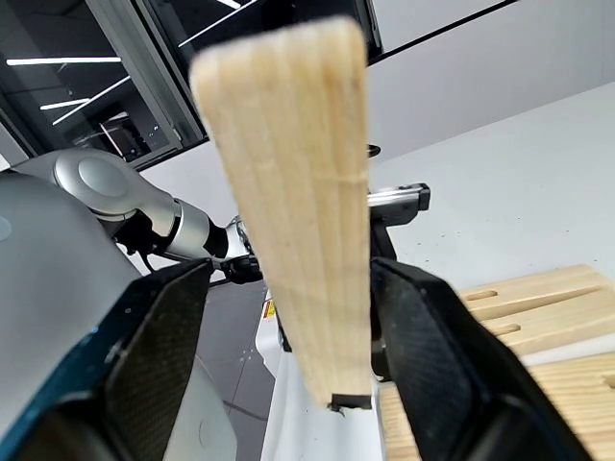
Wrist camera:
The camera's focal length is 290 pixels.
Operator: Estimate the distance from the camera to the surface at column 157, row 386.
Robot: 65mm
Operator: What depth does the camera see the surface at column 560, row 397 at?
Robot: 213mm
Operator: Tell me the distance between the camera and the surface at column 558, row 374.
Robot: 226mm
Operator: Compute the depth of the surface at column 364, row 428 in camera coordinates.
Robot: 271mm
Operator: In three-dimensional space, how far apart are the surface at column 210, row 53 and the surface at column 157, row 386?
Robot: 73mm
